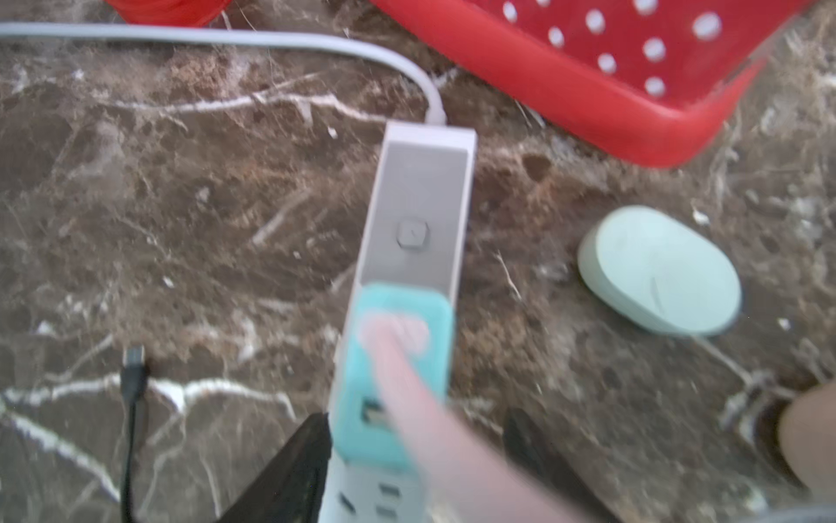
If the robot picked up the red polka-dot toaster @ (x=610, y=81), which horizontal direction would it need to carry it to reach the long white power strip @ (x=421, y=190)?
left

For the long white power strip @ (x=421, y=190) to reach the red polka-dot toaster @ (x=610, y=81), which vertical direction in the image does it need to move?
up

